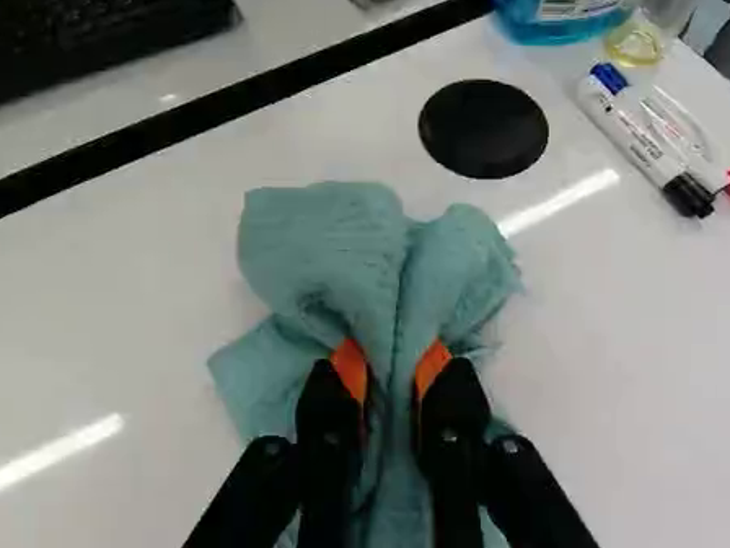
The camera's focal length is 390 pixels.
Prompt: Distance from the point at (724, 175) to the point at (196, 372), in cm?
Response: 33.5 cm.

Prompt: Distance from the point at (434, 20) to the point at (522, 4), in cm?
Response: 7.4 cm.

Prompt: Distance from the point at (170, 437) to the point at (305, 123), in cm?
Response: 21.6 cm.

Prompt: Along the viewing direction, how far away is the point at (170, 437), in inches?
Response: 8.1 in.

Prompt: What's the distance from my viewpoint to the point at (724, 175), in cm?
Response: 22.5 cm.

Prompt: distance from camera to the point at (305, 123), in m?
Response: 0.284 m.

